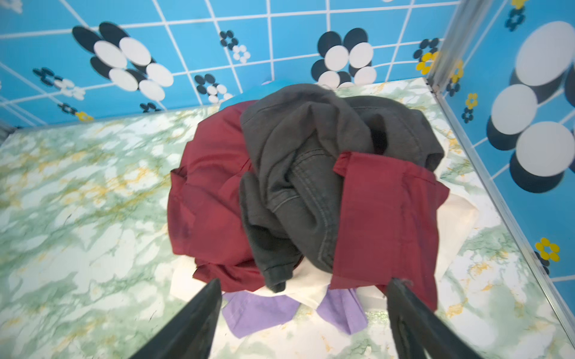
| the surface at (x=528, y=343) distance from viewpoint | 249 mm. |
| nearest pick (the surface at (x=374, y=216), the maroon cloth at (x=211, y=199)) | The surface at (x=374, y=216). |
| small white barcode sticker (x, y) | Not visible. |
